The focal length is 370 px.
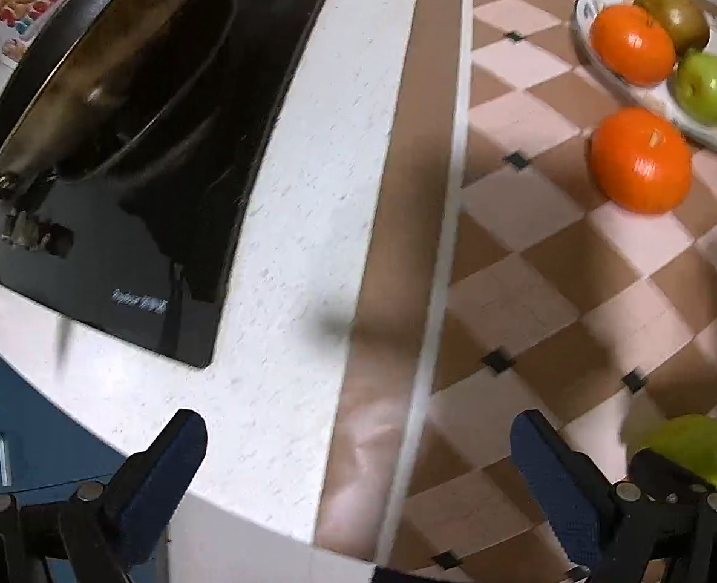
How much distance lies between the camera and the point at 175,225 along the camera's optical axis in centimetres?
25.4

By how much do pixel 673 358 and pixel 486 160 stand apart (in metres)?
0.16

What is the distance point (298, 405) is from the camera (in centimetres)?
20.5

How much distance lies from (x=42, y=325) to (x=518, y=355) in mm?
460

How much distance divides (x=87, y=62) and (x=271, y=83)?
14.8 centimetres

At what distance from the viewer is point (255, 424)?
0.21m

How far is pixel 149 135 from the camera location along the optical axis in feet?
0.81

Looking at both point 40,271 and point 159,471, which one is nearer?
point 159,471

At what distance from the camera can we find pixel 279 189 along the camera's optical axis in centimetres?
23.6

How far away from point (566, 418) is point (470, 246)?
0.347ft

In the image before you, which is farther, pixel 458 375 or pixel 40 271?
pixel 40 271

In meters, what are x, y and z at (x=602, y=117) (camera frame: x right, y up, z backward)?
(0.157, 0.113, -0.182)

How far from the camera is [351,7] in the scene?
257mm

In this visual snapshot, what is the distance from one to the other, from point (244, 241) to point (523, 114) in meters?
0.20

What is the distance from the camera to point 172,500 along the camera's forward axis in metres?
0.08

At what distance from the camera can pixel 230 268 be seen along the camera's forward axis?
23.5cm

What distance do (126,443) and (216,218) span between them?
0.20 metres

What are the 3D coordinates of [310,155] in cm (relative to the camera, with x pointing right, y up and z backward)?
(-3.2, 9.0, -23.4)

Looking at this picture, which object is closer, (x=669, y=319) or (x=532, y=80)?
(x=669, y=319)

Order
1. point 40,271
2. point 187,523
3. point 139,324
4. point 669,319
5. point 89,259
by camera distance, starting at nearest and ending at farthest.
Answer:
point 669,319 < point 139,324 < point 89,259 < point 40,271 < point 187,523

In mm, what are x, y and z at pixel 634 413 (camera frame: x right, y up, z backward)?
(148, -64, -151)

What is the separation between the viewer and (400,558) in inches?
6.73

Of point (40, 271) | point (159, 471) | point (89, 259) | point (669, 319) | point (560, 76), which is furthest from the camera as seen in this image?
point (40, 271)
